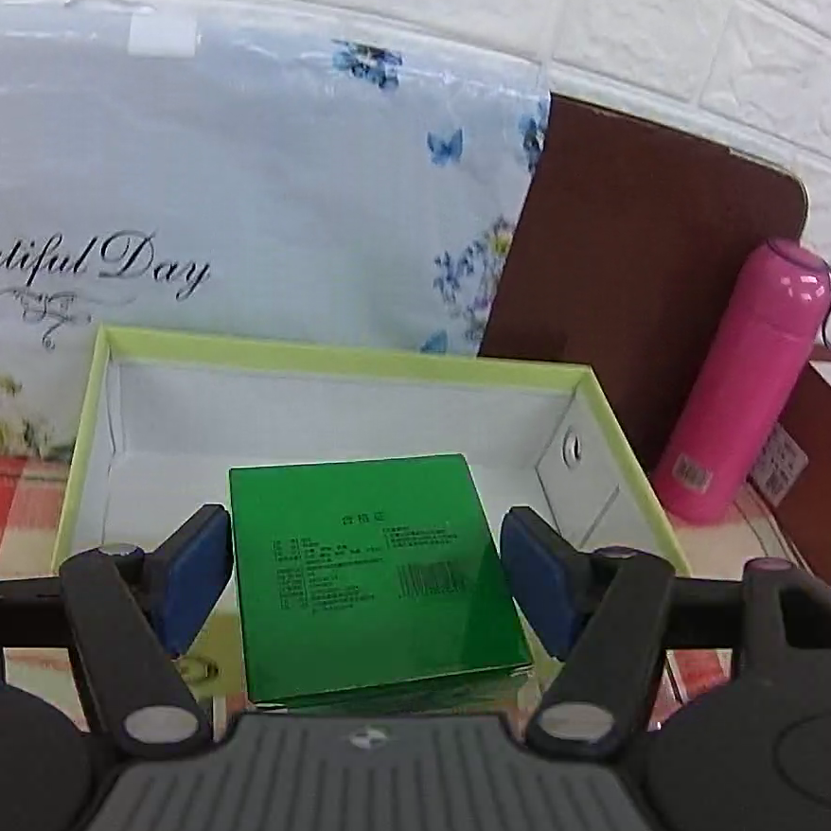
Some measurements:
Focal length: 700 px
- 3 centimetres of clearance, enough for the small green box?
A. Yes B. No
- B
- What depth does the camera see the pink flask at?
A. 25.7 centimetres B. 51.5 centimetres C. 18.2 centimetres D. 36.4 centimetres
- D
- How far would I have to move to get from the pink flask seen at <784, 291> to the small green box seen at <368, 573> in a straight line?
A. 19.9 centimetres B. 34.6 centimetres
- B
